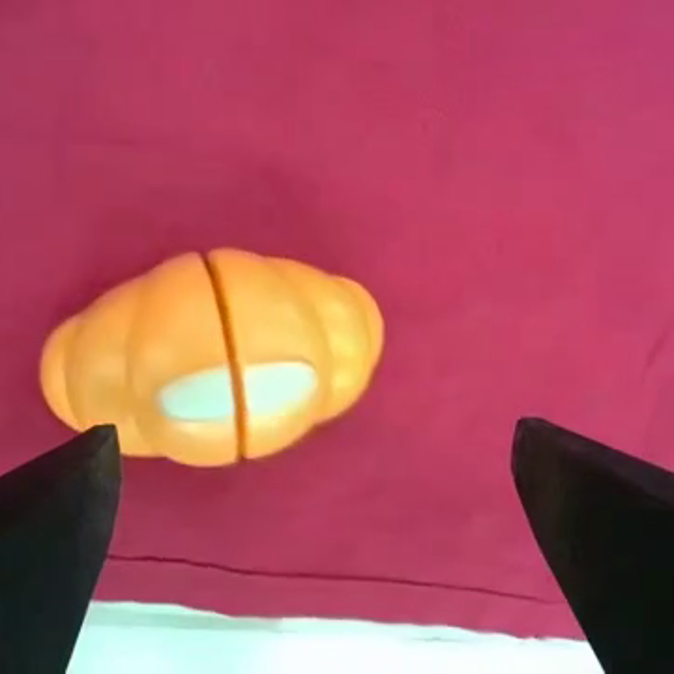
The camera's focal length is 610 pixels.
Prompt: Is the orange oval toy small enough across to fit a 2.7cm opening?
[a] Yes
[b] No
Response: [b] No

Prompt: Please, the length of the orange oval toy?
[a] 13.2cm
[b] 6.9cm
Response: [b] 6.9cm

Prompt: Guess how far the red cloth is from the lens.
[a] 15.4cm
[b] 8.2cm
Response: [a] 15.4cm

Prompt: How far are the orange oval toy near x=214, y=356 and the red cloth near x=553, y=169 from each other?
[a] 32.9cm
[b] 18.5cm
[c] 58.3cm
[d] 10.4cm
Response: [d] 10.4cm

